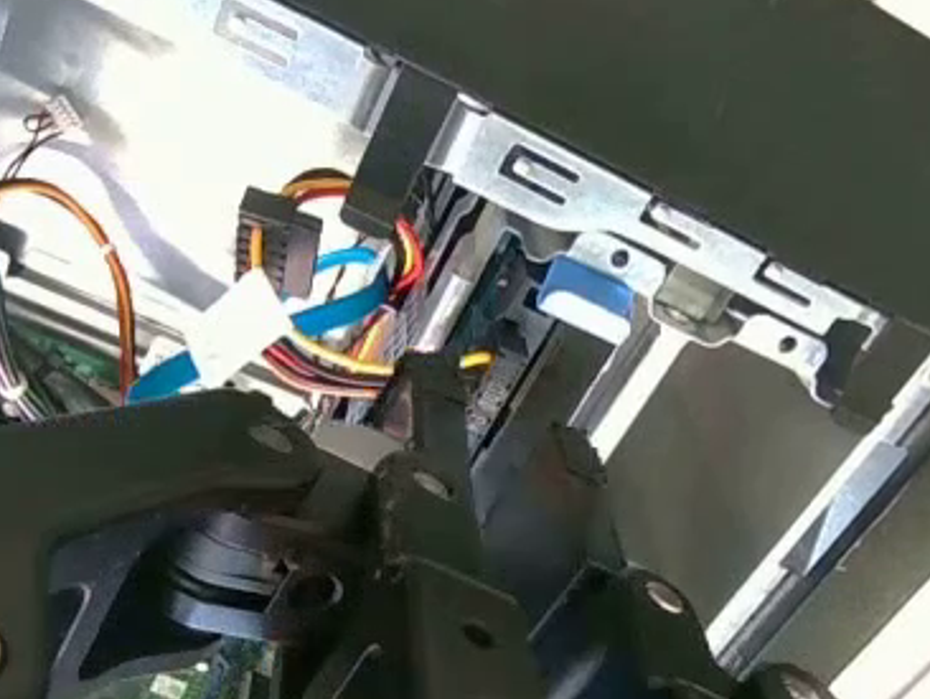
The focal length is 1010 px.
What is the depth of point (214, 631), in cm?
11.0
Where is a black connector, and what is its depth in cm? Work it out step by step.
Position in the image: (290, 235)
Edge pixels: (269, 277), (285, 197)
Span in pixels = √((285 - 269)² + (277 - 197)²) = 82 px
True span ≈ 1.5 cm
Distance from the camera = focal length × true span / span in pixels = 1010 × 1.5 / 82 = 18.5 cm
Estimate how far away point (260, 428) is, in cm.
11.7
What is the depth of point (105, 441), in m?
0.10
